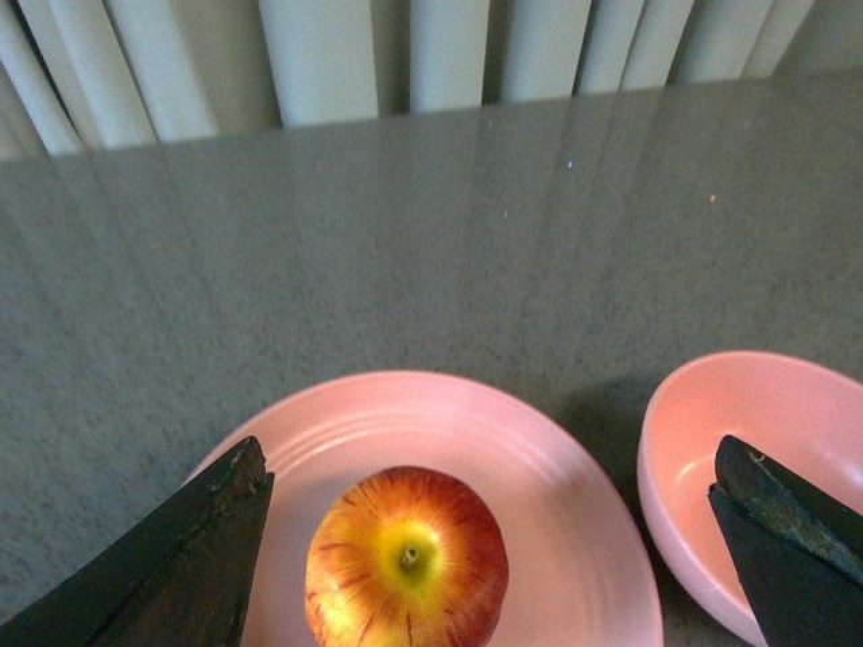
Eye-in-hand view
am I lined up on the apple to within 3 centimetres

nope

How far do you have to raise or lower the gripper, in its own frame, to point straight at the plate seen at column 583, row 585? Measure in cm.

The up/down move of the end effector in its own frame that lines it up with the plate seen at column 583, row 585 is 13.3 centimetres down.

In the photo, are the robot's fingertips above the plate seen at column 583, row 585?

Yep.

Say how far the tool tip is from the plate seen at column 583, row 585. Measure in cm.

The fingertips are 15.7 centimetres from the plate seen at column 583, row 585.

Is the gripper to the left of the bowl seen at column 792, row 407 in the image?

yep

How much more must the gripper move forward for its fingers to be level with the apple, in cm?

Roughly 3.3 centimetres ahead of the tips.

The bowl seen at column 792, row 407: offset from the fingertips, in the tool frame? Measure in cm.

The hand-frame displacement from the fingertips to the bowl seen at column 792, row 407 is 16.5 centimetres right, 9.0 centimetres down and 12.6 centimetres forward.

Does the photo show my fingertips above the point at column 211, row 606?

Yep.

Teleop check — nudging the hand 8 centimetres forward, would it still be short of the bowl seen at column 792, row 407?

yep

